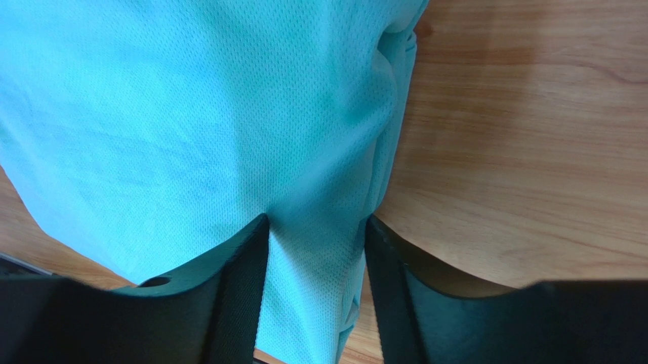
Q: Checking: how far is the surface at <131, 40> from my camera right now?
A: roughly 12.8 centimetres
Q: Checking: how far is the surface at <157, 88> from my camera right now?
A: roughly 13.6 centimetres
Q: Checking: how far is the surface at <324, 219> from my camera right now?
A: roughly 12.5 centimetres
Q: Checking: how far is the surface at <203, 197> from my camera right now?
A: roughly 15.5 centimetres
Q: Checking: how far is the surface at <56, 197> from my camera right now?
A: roughly 20.9 centimetres
